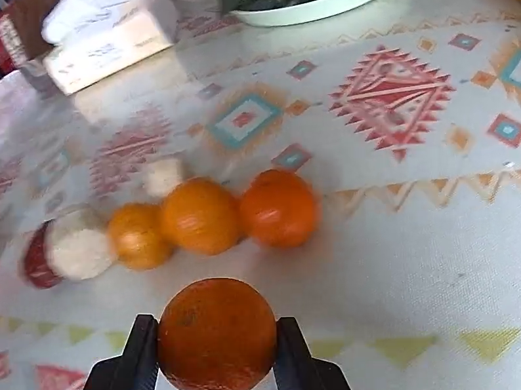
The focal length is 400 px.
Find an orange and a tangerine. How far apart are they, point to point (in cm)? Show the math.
Orange: pixel (216, 345), depth ≈ 10.1 cm
Tangerine: pixel (197, 215), depth ≈ 16.6 cm
Offset in the image plane ≈ 3.5 cm
Depth offset = 16.6 − 10.1 = 6.5 cm
Straight-line distance = √(offset in the image plane² + depth offset²) = √(3.5² + 6.5²) = 7.4 cm
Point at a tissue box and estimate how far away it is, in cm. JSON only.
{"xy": [146, 25], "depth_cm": 36.7}
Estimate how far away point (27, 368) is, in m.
0.20
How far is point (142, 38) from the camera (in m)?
0.38
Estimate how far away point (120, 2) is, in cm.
38.0
